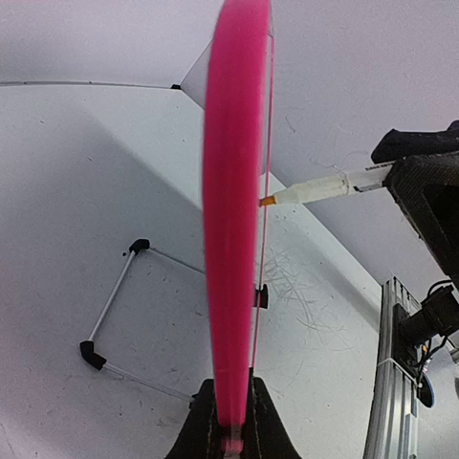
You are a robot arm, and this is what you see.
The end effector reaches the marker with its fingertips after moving 4.3 cm to the right, 4.8 cm up and 5.5 cm forward.
